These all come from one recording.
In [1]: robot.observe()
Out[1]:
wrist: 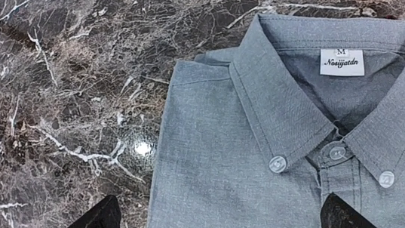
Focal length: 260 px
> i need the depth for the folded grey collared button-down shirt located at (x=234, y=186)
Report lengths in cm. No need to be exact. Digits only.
17
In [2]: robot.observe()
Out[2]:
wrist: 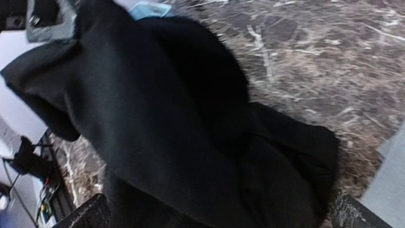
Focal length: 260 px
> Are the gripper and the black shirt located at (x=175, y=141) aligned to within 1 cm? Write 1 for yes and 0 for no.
0
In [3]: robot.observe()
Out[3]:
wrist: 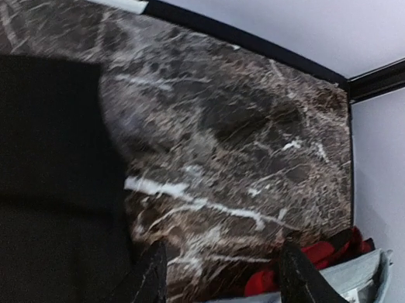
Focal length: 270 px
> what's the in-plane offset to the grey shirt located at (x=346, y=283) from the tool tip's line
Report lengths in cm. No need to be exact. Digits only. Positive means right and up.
[11, -12]
